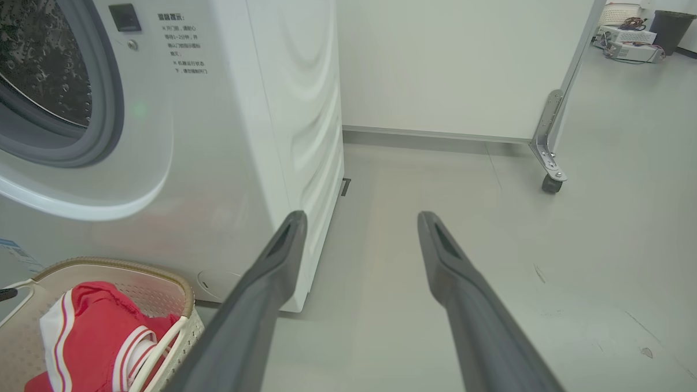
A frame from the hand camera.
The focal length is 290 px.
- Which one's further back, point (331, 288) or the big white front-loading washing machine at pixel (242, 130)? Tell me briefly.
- Point (331, 288), I'd say.
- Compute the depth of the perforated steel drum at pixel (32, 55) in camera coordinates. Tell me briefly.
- The depth is 421 mm.
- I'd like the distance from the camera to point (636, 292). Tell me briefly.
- The camera is 497 mm from point (636, 292).
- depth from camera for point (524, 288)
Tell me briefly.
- I'd estimate 518 mm.
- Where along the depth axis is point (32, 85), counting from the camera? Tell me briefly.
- Looks like 404 mm.
